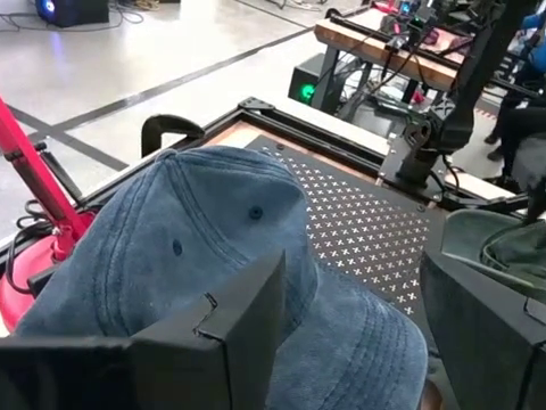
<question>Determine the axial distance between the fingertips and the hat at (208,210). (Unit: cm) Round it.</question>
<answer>Around 12 cm forward.</answer>
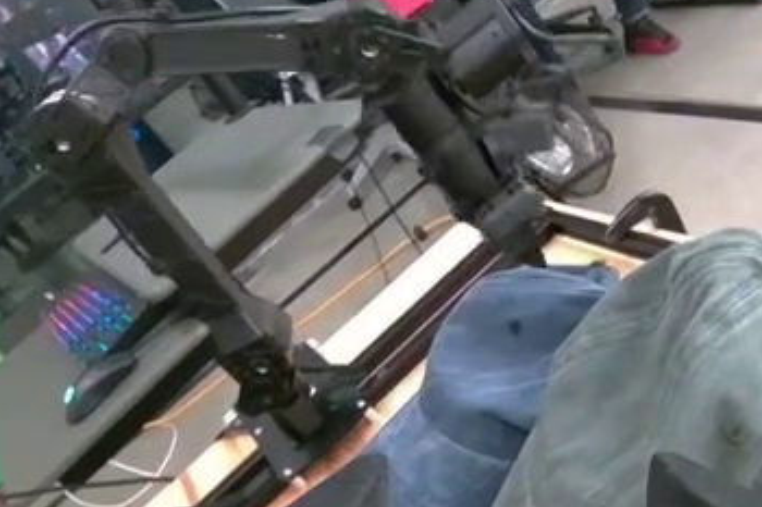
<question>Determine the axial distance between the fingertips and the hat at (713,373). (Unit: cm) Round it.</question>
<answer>Around 13 cm forward.</answer>
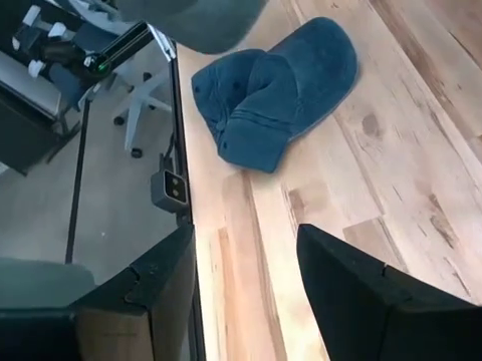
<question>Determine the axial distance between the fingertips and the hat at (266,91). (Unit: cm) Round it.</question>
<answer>Around 31 cm forward.</answer>
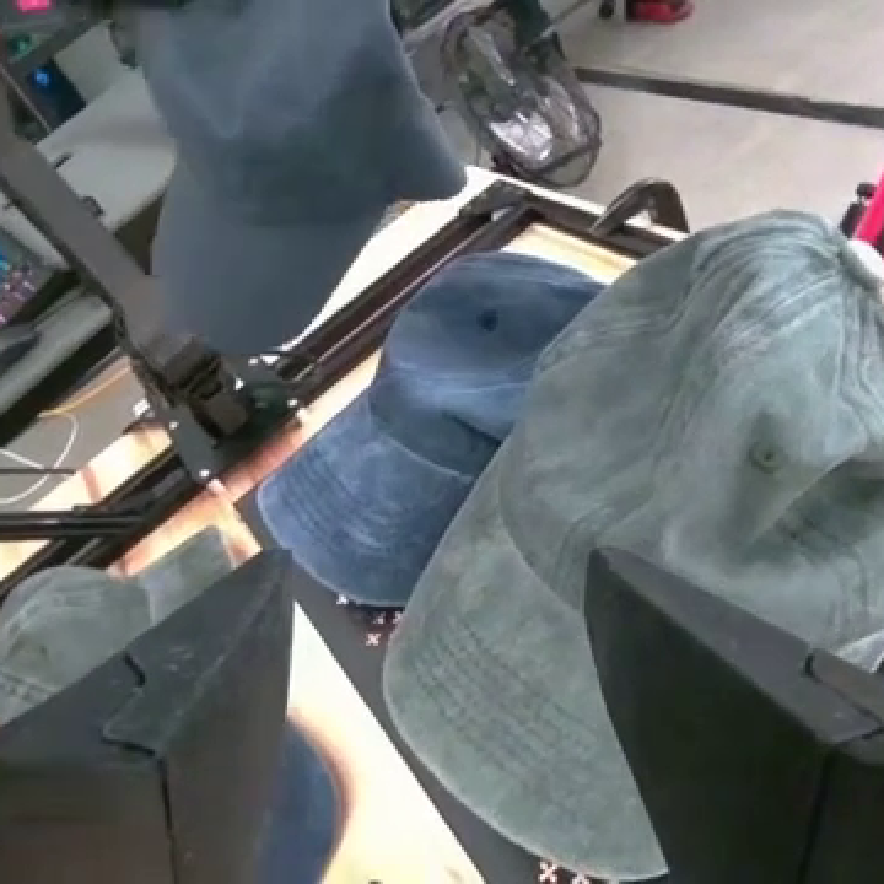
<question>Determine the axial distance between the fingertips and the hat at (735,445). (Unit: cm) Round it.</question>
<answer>Around 12 cm forward.</answer>
